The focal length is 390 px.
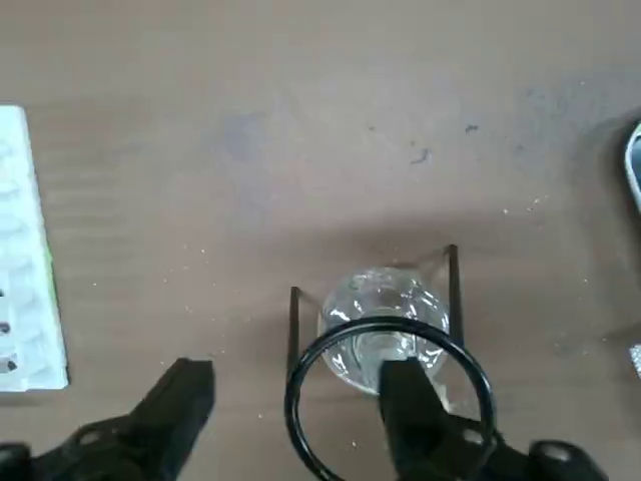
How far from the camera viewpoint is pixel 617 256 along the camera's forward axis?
245 mm

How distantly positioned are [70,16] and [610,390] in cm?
45.3

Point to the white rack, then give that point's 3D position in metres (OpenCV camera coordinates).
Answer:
(25, 251), at (-0.232, 0.005, 0.298)

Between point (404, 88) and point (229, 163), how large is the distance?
12.7 cm

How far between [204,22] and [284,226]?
0.148 m

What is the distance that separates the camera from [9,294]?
0.305m

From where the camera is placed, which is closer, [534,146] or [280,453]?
[534,146]

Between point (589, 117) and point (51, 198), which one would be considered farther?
point (51, 198)

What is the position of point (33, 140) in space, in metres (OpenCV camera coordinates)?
(-0.218, -0.078, 0.288)

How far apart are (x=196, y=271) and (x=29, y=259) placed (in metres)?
0.137

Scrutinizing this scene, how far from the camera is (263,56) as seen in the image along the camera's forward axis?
25.7cm

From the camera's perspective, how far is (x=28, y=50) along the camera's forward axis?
0.914 ft

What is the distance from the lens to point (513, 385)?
26.6 centimetres

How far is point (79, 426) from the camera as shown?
0.321m

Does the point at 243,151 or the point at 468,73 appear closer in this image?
the point at 468,73

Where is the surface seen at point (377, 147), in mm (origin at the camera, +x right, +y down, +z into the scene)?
(35, -64, 255)

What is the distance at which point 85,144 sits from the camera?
28.3cm

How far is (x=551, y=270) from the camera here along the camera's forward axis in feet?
0.827
